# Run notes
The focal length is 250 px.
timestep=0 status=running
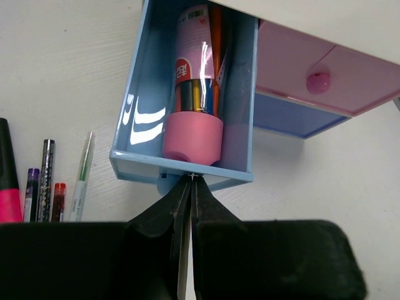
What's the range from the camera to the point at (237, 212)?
around 28.4 cm
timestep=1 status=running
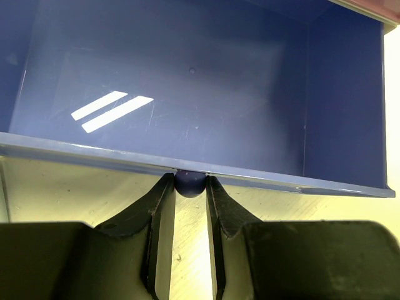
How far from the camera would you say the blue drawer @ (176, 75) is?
around 18.8 cm
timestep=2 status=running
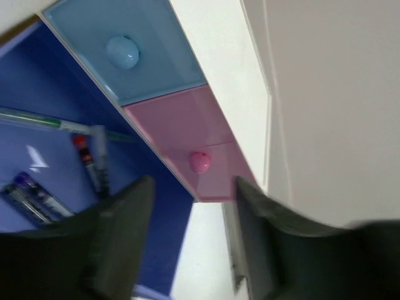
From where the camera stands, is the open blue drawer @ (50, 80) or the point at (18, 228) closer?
the point at (18, 228)
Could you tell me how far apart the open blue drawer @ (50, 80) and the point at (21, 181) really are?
around 9.4 cm
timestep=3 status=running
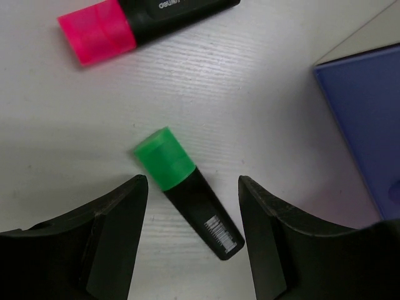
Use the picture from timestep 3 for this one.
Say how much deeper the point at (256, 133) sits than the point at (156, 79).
around 2.6 cm
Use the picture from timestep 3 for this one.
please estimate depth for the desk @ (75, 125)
around 14.5 cm
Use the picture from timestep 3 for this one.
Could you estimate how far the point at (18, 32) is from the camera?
around 13.1 cm
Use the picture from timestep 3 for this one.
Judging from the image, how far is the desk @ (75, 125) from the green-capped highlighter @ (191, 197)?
around 8.4 cm
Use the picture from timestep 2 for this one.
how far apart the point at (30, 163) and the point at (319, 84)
around 52.2 cm
